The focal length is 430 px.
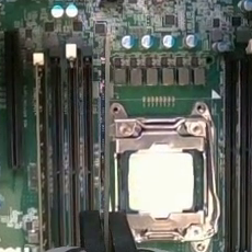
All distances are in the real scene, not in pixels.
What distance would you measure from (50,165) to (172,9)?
0.430ft

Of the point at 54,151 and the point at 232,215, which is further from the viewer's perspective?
the point at 232,215

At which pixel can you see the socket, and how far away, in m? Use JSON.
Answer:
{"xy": [160, 178], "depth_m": 0.291}

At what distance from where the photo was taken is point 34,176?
0.950 feet

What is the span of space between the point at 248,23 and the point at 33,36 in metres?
0.14

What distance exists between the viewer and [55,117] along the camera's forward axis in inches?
11.09

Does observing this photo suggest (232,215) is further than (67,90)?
Yes

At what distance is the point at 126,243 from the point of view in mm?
125

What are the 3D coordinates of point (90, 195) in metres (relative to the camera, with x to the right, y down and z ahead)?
(-0.024, 0.046, 0.291)

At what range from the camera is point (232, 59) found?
291 mm

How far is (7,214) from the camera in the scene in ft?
0.95

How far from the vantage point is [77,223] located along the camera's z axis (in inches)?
11.50

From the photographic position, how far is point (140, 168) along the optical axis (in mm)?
289

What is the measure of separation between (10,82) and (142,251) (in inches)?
7.35

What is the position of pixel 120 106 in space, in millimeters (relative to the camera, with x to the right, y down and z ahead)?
(-5, -13, 289)

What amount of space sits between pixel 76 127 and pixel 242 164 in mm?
113

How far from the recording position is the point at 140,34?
0.935 ft

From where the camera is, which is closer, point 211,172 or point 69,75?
point 69,75
